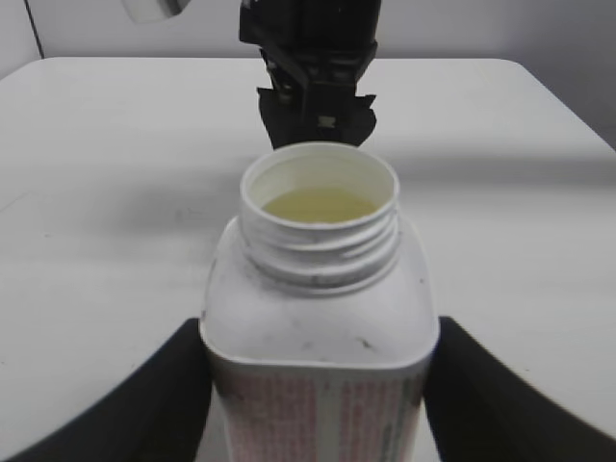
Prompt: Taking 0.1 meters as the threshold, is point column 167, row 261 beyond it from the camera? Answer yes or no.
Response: yes

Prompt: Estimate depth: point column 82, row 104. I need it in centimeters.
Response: 47.3 centimeters

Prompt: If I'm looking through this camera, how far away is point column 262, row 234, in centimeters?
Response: 9.4 centimeters

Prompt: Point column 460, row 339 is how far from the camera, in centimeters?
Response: 10.4 centimeters

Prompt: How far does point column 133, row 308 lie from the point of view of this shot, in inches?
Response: 9.5 inches

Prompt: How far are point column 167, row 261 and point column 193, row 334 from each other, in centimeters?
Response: 17.4 centimeters

